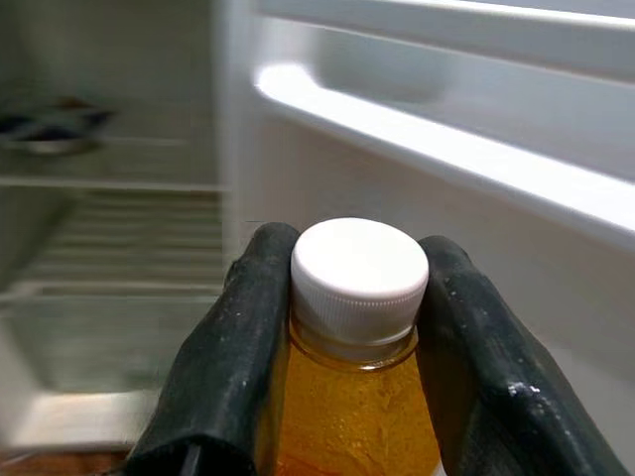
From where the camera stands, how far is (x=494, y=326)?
0.062m

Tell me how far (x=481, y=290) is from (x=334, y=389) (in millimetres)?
36

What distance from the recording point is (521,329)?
0.207 ft

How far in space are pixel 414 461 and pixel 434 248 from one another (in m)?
0.050

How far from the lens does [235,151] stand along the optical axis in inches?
8.53

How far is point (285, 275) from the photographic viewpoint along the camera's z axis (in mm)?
77

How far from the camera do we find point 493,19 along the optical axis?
107 mm

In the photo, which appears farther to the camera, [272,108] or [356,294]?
[272,108]

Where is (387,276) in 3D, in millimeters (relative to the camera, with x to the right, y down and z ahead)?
(13, 7, 75)

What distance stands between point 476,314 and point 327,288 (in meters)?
0.025

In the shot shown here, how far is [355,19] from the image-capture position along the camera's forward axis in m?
0.139

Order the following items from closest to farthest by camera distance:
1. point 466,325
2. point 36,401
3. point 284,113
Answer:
point 466,325
point 284,113
point 36,401

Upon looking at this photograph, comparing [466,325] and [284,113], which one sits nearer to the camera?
[466,325]

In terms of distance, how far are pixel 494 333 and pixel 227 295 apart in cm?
4.4

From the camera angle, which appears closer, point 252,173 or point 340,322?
point 340,322

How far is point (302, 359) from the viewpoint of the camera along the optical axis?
81 mm

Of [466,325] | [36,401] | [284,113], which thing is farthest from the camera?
[36,401]

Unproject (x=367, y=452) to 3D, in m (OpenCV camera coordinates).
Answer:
(0.012, 0.050, 0.092)

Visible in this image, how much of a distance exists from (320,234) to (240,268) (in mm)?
21

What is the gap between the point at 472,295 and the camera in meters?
0.068

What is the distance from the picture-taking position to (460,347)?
2.47 inches

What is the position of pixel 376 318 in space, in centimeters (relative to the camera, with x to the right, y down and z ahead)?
(1.1, 1.5, 7.3)
